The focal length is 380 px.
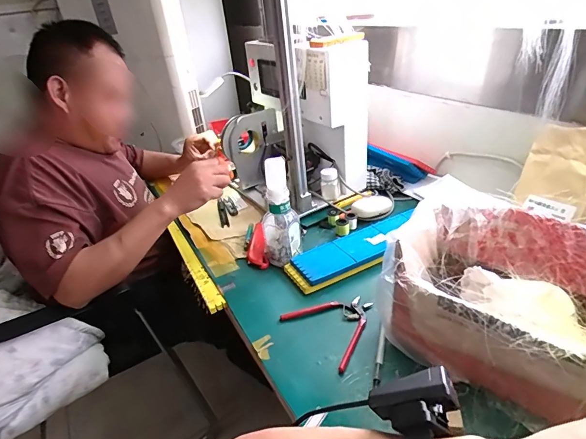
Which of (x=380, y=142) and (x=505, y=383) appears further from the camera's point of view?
(x=380, y=142)

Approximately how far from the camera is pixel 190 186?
0.679m

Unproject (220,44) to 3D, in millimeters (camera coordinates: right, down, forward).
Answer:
(-250, -607, 1313)

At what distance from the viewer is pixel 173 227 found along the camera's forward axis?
2.748 feet

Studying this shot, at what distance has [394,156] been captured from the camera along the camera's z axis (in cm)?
91.9

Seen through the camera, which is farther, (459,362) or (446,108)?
(446,108)

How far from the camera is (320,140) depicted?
876 millimetres

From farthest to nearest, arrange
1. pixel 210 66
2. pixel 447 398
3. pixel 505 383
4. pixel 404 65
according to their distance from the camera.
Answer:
pixel 210 66 → pixel 404 65 → pixel 505 383 → pixel 447 398

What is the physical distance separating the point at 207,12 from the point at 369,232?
0.929 meters

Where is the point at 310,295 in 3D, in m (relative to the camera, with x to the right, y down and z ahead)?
(0.030, 0.131, 0.663)

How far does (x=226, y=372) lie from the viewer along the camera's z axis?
879 millimetres

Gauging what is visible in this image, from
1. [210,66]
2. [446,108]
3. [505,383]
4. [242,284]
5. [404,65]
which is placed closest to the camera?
[505,383]

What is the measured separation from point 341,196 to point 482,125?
0.382 meters

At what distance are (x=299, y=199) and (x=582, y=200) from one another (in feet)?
1.608

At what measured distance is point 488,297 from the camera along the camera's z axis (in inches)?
20.27

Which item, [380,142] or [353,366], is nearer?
[353,366]

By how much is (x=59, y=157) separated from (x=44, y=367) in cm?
39.8

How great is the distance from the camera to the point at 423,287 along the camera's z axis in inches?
18.72

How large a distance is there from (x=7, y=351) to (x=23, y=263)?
0.154 m

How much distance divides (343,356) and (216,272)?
0.954 feet

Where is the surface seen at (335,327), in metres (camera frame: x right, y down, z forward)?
(0.064, 0.166, 0.594)

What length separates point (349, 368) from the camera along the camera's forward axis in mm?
528

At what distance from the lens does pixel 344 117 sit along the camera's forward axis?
2.659 feet
